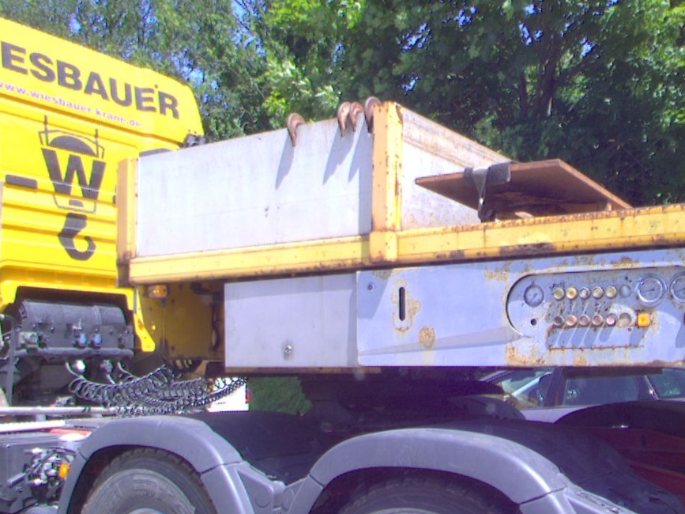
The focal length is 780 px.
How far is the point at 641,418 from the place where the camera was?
143 inches

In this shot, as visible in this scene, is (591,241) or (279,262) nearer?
(591,241)

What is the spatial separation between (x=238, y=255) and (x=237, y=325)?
704 mm

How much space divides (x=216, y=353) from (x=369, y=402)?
707 millimetres

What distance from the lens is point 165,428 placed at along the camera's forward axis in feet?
14.2

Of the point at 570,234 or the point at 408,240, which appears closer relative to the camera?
the point at 570,234

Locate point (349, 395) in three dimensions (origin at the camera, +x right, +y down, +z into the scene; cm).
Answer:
(3, 56, 328)

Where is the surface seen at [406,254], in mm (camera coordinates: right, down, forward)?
(201, -8, 2378)

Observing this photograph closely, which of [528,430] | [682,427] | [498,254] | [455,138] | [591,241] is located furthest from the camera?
[528,430]

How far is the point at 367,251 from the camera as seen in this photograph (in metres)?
2.51

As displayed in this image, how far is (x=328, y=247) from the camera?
8.49 feet

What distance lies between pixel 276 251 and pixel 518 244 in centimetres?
93

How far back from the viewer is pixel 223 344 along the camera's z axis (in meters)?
3.64

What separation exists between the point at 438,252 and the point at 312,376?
81cm

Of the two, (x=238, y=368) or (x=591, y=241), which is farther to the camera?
(x=238, y=368)

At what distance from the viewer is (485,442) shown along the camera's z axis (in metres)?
3.94

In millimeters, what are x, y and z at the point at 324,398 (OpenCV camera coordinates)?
(-65, 544, 3102)

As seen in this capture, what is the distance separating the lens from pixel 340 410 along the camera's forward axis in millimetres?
3306

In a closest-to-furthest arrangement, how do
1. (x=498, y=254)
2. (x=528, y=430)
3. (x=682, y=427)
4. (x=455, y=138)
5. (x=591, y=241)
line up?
1. (x=591, y=241)
2. (x=498, y=254)
3. (x=455, y=138)
4. (x=682, y=427)
5. (x=528, y=430)

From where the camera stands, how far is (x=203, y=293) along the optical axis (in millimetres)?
3219

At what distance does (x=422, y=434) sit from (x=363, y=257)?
128cm

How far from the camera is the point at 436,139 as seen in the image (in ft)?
8.65

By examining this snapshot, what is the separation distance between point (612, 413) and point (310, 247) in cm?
202
